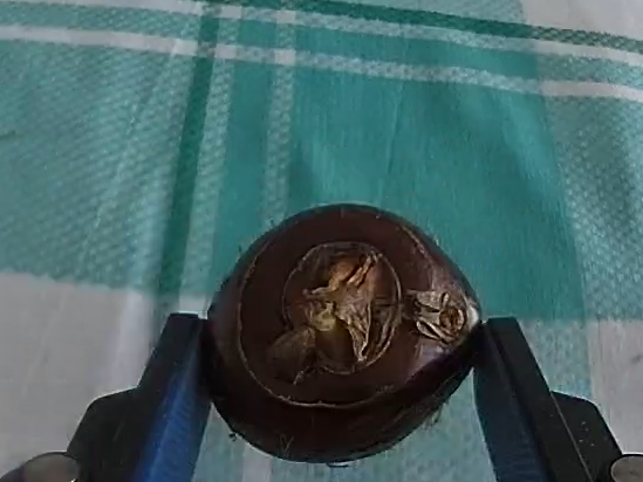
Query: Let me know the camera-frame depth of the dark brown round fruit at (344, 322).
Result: 105 mm.
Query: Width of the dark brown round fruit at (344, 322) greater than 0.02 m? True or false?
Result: True.
